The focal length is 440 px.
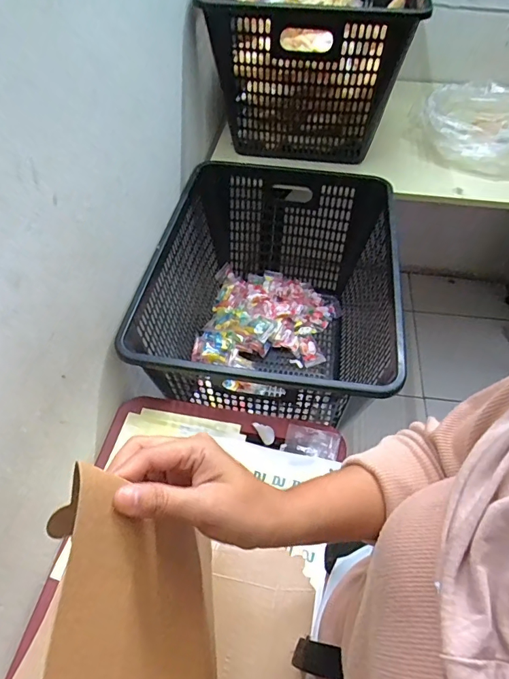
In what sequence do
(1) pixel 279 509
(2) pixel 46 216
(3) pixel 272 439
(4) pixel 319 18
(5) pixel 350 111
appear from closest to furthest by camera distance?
(1) pixel 279 509 → (2) pixel 46 216 → (3) pixel 272 439 → (4) pixel 319 18 → (5) pixel 350 111

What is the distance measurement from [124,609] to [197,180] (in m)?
0.910

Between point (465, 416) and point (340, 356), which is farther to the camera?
point (340, 356)

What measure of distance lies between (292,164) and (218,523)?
934mm

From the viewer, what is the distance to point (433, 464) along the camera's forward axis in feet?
1.120

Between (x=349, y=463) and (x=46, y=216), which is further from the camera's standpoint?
(x=46, y=216)

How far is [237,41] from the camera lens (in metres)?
0.845

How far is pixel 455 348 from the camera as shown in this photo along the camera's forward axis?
6.501ft

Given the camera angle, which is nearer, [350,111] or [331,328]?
[350,111]

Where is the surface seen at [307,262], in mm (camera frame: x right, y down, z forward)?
(140, -200, 1143)

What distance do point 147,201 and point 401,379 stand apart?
51.0cm

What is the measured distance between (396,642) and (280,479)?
16.46 inches

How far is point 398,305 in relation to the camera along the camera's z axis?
66.7cm

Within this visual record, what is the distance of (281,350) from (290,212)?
0.337m

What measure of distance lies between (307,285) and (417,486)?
0.876 meters

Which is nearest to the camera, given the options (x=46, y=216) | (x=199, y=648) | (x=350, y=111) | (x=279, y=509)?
(x=279, y=509)

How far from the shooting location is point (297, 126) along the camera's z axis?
3.227ft

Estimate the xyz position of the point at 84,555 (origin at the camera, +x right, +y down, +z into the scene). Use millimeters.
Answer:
(-82, 104, 210)

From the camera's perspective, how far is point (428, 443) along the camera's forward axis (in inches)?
13.85

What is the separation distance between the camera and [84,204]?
1.746ft

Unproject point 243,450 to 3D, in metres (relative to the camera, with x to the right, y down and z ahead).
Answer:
(-0.016, 0.174, 0.682)

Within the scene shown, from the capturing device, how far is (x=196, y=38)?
33.26 inches

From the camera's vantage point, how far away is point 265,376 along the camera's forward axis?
23.87 inches
